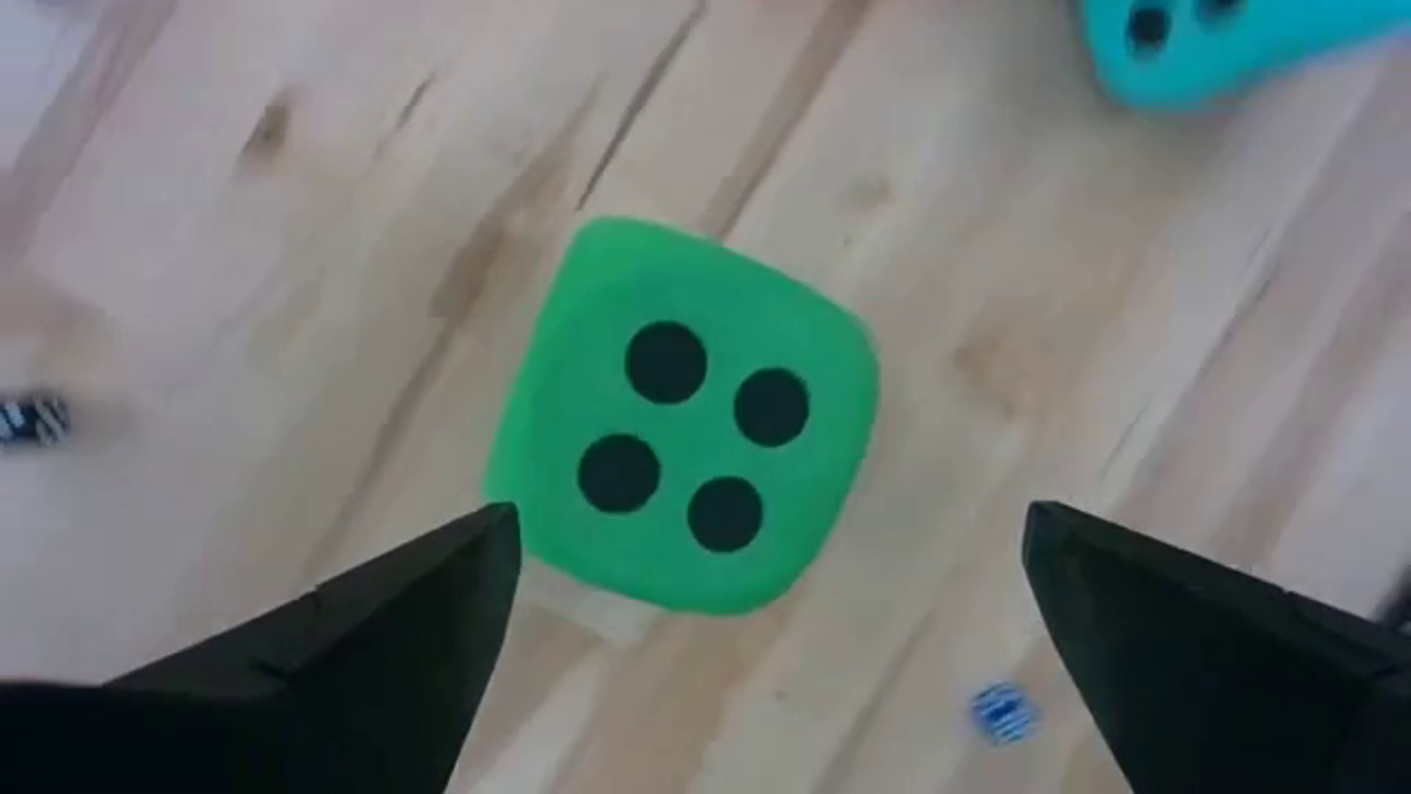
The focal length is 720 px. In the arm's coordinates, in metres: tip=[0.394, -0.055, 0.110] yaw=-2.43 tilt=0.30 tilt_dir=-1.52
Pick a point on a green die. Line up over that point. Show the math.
Green die: pixel (693, 409)
Where the gripper would land: (721, 468)
Error right in the image ~ -0.006 m
Error up in the image ~ 0.013 m
Image right, in the arm's axes = (cos(yaw), sin(yaw)) = (cos(-2.43), sin(-2.43)) = (-0.757, -0.653)
Image up, in the arm's axes = (-sin(yaw), cos(yaw)) = (0.653, -0.757)
Move = error right * image right + error up * image up = -0.006 * (-0.757, -0.653) + 0.013 * (0.653, -0.757) = (0.013, -0.006) m
New position = tip + move = (0.394, -0.055) + (0.013, -0.006) = (0.407, -0.061) m
Length of the move = sqrt(0.013**2 + (-0.006)**2) = 0.014 m
Lined up to begin with (within 0.02 m)? 0.014 < 0.02, so yes
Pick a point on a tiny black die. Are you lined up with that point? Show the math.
Tiny black die: pixel (31, 411)
Where the gripper would land: (721, 468)
Error right in the image ~ -0.176 m
Error up in the image ~ 0.008 m
Image right, in the arm's axes = (cos(yaw), sin(yaw)) = (cos(-2.43), sin(-2.43)) = (-0.757, -0.653)
Image up, in the arm's axes = (-sin(yaw), cos(yaw)) = (0.653, -0.757)
Move = error right * image right + error up * image up = -0.176 * (-0.757, -0.653) + 0.008 * (0.653, -0.757) = (0.138, 0.109) m
New position = tip + move = (0.394, -0.055) + (0.138, 0.109) = (0.532, 0.054) m
Length of the move = sqrt(0.138**2 + 0.109**2) = 0.176 m
Lined up (within 0.02 m)? 0.176 >= 0.02, so no
